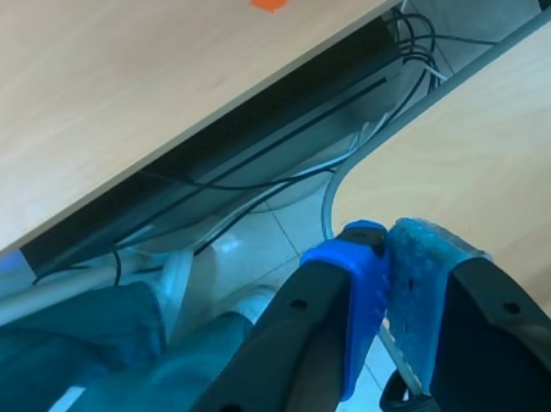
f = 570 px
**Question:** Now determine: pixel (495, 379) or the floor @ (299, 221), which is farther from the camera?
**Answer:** The floor @ (299, 221).

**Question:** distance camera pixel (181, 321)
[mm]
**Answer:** 1241 millimeters.

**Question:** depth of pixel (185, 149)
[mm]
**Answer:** 588 millimeters.

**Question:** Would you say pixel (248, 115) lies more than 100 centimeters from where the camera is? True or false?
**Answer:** False.

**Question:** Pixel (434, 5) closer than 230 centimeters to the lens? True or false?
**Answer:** True.

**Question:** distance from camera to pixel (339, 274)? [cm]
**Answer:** 10.3 centimeters.

